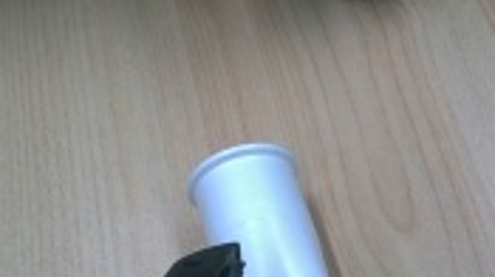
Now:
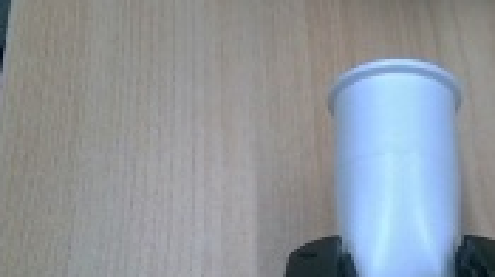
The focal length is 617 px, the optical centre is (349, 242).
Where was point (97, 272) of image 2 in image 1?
out of view
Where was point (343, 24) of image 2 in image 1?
[226, 66]
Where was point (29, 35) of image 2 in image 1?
out of view
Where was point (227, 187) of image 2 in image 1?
[134, 233]
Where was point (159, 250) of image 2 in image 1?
out of view
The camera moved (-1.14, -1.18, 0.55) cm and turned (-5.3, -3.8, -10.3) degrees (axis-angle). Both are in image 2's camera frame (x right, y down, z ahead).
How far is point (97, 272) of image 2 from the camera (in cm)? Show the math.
Match in image 1: out of view, so can't triangulate
Estimated depth ≈ 14.2 cm
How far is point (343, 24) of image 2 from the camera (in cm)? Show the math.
Match in image 1: (226, 66)
Lens distortion: small
Without the rotation = (226, 66) rotated by (5.3, 3.8, 10.3) degrees = (304, -12)
Parallax in x = 304 − 343 = -39 px
Pixels from centre = 304 − 349 = -45 px
Depth = (focal length × move right − pixels from centre × move ahead) / parallax = (617 × (-1.14) − (-45) × 0.55) / (-39) = (-703.38 − (-24.75)) / (-39) = -678.63 / (-39) = 17.4 cm
